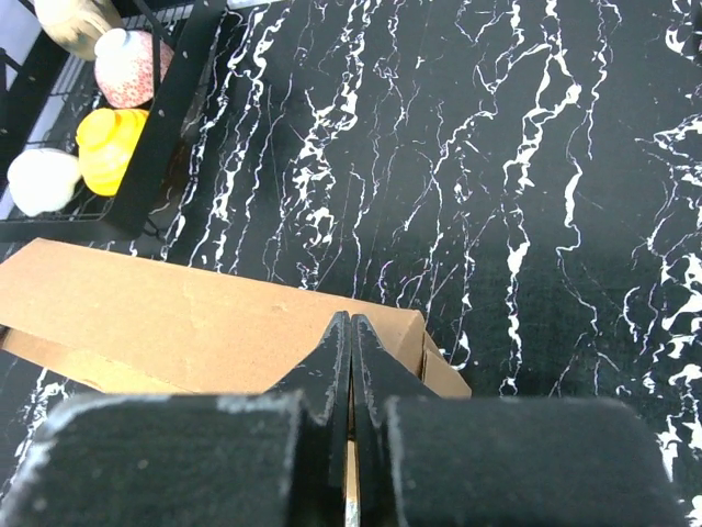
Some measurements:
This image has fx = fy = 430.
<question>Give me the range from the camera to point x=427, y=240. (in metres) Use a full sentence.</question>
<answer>The image puts point x=427, y=240 at a depth of 0.379 metres.</answer>
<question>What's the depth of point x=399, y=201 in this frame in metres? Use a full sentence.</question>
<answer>The range from the camera to point x=399, y=201 is 0.402 metres.</answer>
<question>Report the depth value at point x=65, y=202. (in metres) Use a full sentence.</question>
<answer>The depth at point x=65, y=202 is 0.545 metres.</answer>
